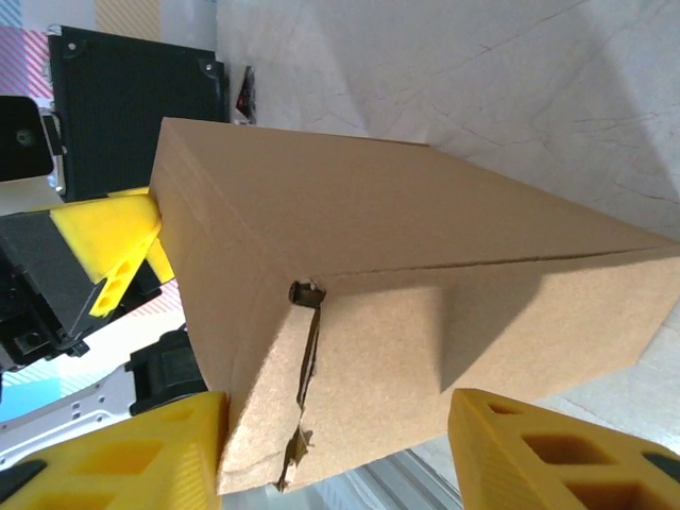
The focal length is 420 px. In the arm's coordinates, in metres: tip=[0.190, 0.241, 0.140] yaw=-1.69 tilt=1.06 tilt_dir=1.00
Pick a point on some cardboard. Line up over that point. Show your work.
Cardboard: pixel (362, 278)
Where the gripper would land: (360, 408)
Offset right in the picture ≈ 0.014 m
Offset up in the picture ≈ 0.032 m
Picture right, in the arm's axes = (cos(yaw), sin(yaw)) = (cos(-1.69), sin(-1.69)) = (-0.119, -0.993)
Picture up, in the arm's axes = (-sin(yaw), cos(yaw)) = (0.993, -0.119)
Move = offset right · picture right + offset up · picture up = 0.014 · (-0.119, -0.993) + 0.032 · (0.993, -0.119) = (0.030, -0.018) m
Target = tip + move = (0.190, 0.241) + (0.030, -0.018) = (0.220, 0.223) m
Length of the move = √(0.030² + (-0.018)²) = 0.035 m
Lined up before moving (within 0.02 m)? 0.035 ≥ 0.02, so no
